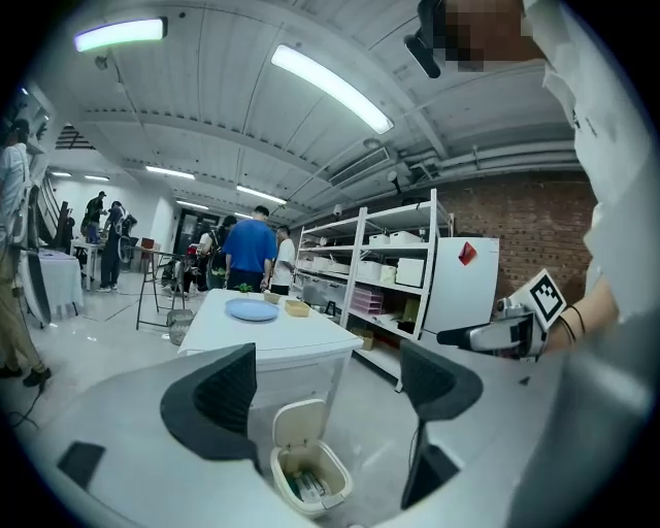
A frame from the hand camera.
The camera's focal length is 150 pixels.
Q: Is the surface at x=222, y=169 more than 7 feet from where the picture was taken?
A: yes
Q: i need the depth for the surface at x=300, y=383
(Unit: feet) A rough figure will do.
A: 2
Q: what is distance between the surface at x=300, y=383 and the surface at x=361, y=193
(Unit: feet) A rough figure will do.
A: 10
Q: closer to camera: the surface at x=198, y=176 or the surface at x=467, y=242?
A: surface at x=467, y=242
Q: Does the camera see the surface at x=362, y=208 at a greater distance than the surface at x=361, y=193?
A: no
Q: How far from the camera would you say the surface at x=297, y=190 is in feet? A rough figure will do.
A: 12
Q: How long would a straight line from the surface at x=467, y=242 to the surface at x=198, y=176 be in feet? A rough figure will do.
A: 18
